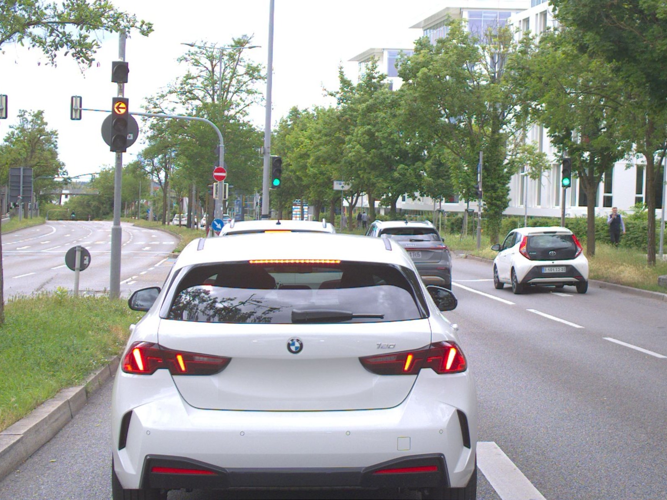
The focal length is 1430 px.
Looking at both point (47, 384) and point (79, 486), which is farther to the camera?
point (47, 384)

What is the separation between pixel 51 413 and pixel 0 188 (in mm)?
5811

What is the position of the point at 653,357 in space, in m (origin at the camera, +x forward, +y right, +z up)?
(16.88, 3.78, -1.26)

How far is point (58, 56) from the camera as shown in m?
16.3

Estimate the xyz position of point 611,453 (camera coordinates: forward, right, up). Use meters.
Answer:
(9.76, 1.90, -1.38)

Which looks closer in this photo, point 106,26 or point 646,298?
point 106,26

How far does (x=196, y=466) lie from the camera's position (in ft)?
21.1

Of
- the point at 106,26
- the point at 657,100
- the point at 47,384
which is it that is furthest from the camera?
the point at 657,100

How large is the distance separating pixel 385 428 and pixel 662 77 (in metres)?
28.2

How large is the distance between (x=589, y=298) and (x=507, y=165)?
36.8 metres

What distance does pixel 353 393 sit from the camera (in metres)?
6.51

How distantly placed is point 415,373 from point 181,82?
73.4 metres

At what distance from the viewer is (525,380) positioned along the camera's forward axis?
46.7ft

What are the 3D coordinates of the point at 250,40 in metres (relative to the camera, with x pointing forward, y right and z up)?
(78.96, -4.57, 11.52)

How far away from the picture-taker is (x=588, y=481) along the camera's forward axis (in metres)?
8.57

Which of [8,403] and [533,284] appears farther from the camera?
[533,284]

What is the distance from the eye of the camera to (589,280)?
98.8ft

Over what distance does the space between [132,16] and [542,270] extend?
16100 mm

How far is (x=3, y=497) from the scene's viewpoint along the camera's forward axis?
8004 millimetres

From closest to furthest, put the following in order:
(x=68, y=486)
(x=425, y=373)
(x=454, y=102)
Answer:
(x=425, y=373), (x=68, y=486), (x=454, y=102)

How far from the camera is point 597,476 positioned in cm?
881

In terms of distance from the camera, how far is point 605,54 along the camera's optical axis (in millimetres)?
33600

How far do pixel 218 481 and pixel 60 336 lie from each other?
343 inches
